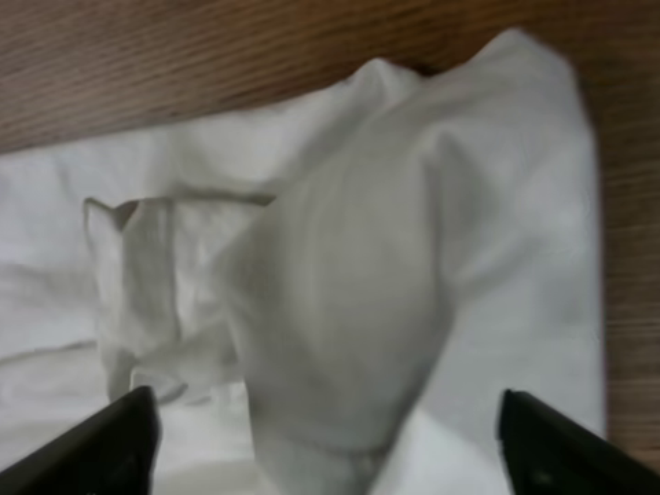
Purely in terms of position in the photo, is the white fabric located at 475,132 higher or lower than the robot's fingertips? higher
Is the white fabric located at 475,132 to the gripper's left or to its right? right
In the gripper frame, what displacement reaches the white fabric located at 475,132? 0.041m right / 0.047m up / 0.063m forward
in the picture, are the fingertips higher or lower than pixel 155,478 higher
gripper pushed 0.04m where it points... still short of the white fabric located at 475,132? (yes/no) yes
